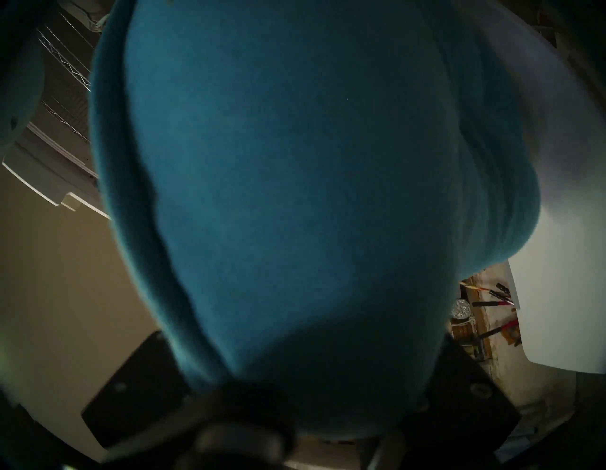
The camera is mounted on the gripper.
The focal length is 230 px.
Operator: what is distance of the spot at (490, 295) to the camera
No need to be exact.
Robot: approx. 1.27 metres
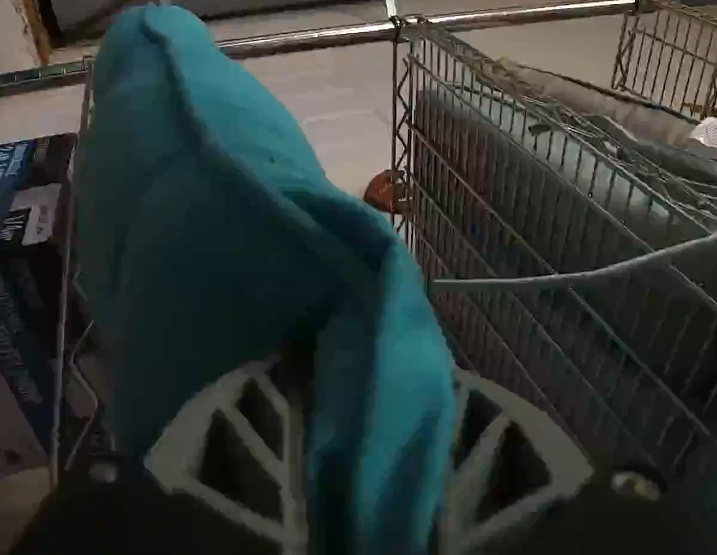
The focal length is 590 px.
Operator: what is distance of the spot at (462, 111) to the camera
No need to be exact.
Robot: approx. 0.63 metres
